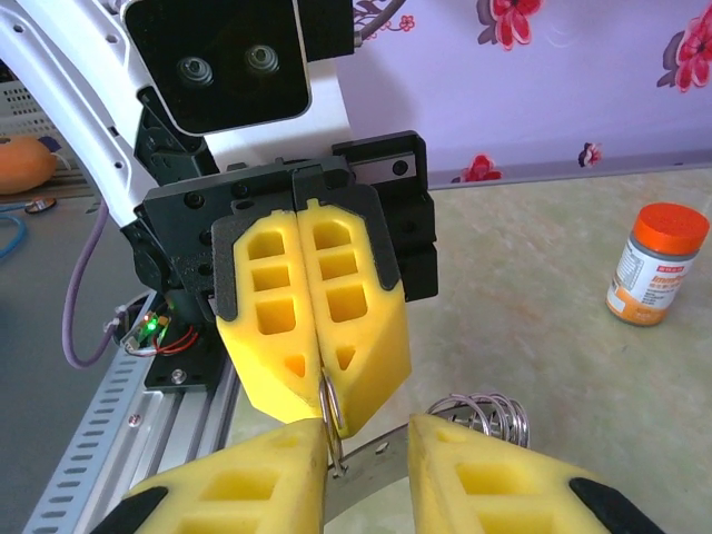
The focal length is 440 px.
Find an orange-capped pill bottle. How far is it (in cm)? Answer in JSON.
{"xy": [669, 234], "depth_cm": 34.9}
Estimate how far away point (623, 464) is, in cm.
31.8
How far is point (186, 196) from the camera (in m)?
0.146
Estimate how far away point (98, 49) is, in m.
0.258
